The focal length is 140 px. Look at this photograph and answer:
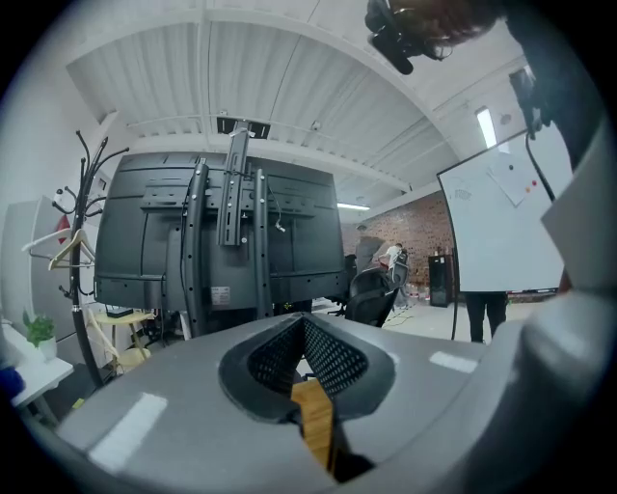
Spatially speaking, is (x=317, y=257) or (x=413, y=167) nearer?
(x=317, y=257)

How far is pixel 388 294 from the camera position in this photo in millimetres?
766

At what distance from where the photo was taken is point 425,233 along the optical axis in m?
2.60

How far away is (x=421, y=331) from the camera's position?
4.657ft

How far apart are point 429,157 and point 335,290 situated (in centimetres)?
298.1

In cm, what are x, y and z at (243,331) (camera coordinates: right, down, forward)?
(-4.0, 5.5, 8.1)

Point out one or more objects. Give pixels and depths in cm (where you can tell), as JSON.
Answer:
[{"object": "coat rack", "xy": [77, 226]}, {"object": "whiteboard", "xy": [501, 222]}, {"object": "large black display", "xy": [220, 269], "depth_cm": 43.6}]

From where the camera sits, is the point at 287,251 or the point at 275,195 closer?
the point at 275,195

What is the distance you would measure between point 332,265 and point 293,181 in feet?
1.38

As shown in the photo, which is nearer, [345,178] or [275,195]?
[275,195]

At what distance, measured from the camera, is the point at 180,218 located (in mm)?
390

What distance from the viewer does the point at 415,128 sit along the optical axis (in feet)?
4.62

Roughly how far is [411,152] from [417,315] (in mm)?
2693

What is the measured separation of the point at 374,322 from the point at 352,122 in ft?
7.11

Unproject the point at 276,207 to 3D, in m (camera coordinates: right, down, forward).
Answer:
(-0.106, -0.131, 0.497)

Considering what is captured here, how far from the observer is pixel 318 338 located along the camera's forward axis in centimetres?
8.6

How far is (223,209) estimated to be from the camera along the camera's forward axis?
41.9 cm

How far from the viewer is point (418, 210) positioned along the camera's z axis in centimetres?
274.0
